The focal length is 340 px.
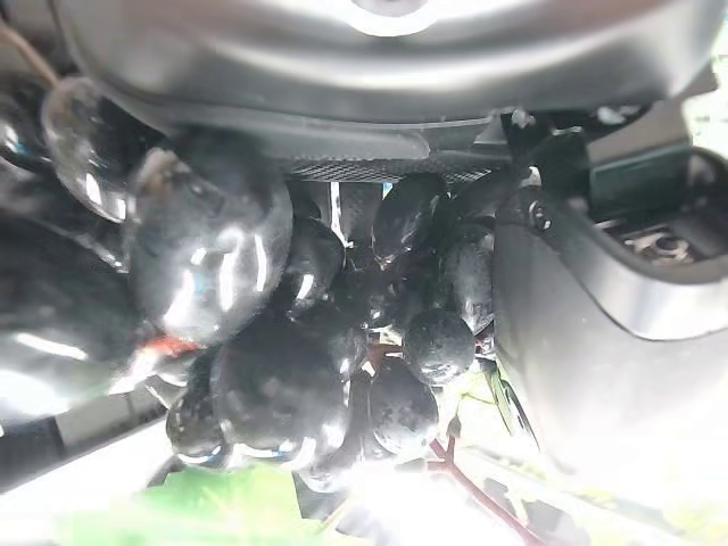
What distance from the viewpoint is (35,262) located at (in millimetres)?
61

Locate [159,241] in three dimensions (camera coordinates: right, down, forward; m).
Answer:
(-0.039, -0.008, 0.061)

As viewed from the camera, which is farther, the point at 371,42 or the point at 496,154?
the point at 496,154

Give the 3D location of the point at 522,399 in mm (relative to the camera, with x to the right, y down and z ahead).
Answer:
(34, 28, 84)

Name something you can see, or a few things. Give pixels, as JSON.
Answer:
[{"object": "grapes", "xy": [283, 375]}]

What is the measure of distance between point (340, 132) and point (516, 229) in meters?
0.038

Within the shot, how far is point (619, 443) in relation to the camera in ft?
0.229

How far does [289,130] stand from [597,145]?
0.053 metres

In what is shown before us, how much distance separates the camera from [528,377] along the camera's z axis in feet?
0.255

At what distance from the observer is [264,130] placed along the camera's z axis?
0.061m

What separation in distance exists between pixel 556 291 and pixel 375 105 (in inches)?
1.79

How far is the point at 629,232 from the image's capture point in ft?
0.193

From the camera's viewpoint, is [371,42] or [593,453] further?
[593,453]

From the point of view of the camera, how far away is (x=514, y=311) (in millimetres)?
75

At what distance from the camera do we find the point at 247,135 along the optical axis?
2.48 inches

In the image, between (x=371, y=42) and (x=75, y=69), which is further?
(x=75, y=69)

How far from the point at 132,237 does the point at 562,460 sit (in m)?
0.100

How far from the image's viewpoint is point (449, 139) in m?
0.067
